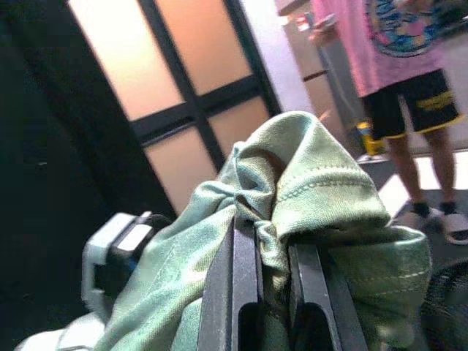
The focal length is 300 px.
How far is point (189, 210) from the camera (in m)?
0.15
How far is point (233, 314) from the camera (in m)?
0.07
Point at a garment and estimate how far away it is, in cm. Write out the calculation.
Pixel: (426, 94)
Opposite edges: (402, 82), (418, 131)
Apparent span = √((418 − 402)² + (131 − 82)²) = 52 px
Physical span ≈ 20.7 cm
Distance from the camera = focal length × physical span / apparent span = 300 × 20.7 / 52 = 119.4 cm
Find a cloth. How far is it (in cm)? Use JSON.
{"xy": [289, 180], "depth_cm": 8.8}
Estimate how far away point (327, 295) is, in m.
0.07
